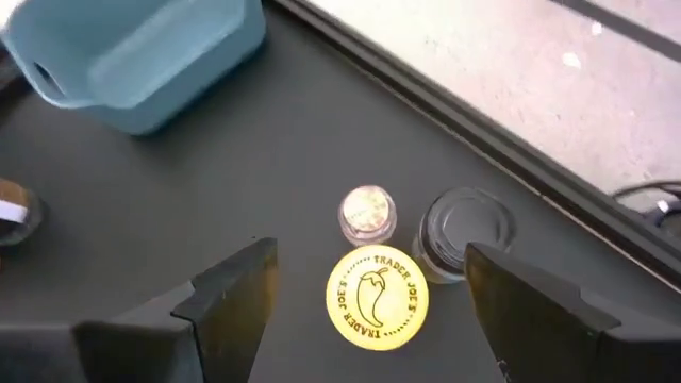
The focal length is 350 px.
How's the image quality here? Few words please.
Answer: Somewhat soft, bright at top right
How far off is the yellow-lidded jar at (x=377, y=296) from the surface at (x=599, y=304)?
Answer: 102 mm
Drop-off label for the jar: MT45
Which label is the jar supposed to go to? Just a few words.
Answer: MT45
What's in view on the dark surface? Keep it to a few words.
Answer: Blue bin, several jars, small corked bottle
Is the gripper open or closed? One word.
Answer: Open
